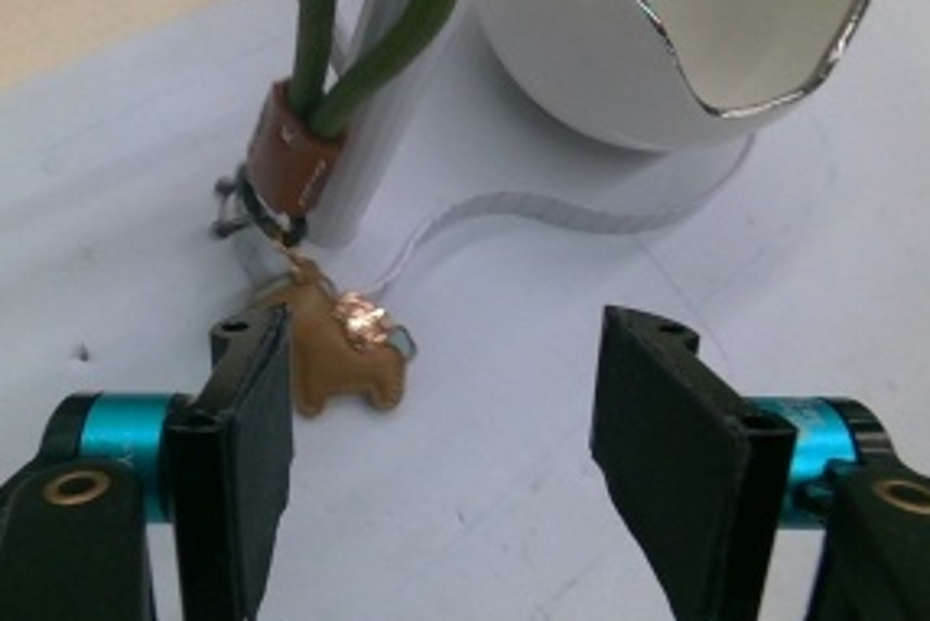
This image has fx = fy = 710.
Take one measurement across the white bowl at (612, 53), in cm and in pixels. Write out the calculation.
Physical size ≈ 11.8 cm
Edge pixels: (492, 45), (847, 45)
Size in the image = 847 - 492 = 355 px
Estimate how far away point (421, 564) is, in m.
0.219
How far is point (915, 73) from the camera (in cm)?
35.7
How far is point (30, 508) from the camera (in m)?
0.066
